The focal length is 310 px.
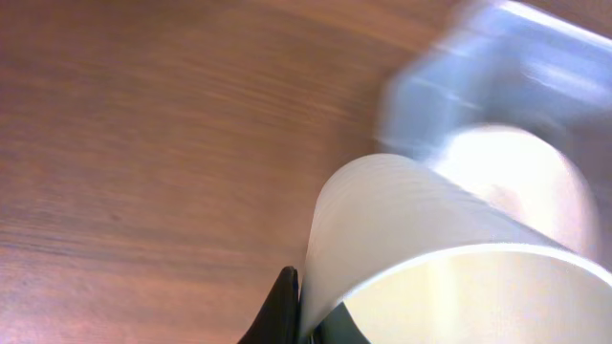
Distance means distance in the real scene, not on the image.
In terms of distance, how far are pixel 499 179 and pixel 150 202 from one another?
36.5cm

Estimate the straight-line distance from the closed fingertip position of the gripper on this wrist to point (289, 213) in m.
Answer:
0.221

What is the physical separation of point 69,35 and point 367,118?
11.13 inches

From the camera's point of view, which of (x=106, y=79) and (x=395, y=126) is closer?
(x=106, y=79)

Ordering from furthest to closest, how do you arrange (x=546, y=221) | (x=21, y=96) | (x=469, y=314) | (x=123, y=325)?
(x=546, y=221), (x=123, y=325), (x=21, y=96), (x=469, y=314)

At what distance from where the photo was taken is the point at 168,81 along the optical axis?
0.929 ft

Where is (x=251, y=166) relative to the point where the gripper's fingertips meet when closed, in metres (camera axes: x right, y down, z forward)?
(-0.053, -0.039, 0.209)

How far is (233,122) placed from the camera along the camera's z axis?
0.298 metres

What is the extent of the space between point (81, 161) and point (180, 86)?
0.107m

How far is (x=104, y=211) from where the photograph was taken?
0.275 m

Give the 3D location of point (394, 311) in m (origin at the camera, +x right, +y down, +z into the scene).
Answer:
(0.040, 0.063, 0.142)

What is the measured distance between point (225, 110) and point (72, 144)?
0.440 ft

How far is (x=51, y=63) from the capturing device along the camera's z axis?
0.856ft

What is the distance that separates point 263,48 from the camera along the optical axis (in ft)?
0.989

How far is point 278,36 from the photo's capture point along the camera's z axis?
30.4 centimetres

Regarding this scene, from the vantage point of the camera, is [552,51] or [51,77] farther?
[552,51]

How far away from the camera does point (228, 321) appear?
1.004 ft

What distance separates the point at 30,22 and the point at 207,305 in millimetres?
290

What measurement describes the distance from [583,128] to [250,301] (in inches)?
18.38

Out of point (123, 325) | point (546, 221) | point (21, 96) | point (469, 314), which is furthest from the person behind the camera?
point (546, 221)

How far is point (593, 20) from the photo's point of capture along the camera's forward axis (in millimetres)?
397

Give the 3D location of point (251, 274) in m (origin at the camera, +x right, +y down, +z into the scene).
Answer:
(-0.055, 0.102, 0.309)

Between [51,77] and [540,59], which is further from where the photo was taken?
[540,59]

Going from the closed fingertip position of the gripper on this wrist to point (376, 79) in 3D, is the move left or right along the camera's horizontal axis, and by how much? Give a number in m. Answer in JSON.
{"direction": "right", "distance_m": 0.074}

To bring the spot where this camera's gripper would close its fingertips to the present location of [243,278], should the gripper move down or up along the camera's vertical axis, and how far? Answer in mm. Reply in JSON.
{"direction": "down", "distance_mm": 71}

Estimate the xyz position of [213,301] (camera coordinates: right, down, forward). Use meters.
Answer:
(-0.091, 0.126, 0.302)

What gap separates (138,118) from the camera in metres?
0.279
